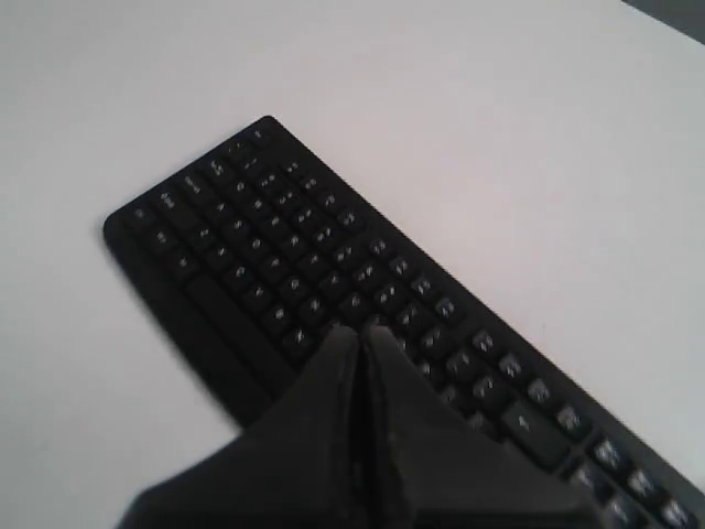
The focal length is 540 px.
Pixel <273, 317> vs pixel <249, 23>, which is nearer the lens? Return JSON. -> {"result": "pixel <273, 317>"}
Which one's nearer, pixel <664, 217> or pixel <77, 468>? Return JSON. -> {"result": "pixel <77, 468>"}
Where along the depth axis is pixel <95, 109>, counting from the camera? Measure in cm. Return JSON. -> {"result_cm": 41.0}
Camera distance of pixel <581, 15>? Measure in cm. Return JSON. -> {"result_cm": 46.4}
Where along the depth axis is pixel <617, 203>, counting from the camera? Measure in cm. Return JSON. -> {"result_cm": 36.9}
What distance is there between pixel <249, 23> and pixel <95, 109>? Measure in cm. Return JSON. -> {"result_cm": 14.3}
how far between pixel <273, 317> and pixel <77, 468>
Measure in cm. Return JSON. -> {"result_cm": 12.7}
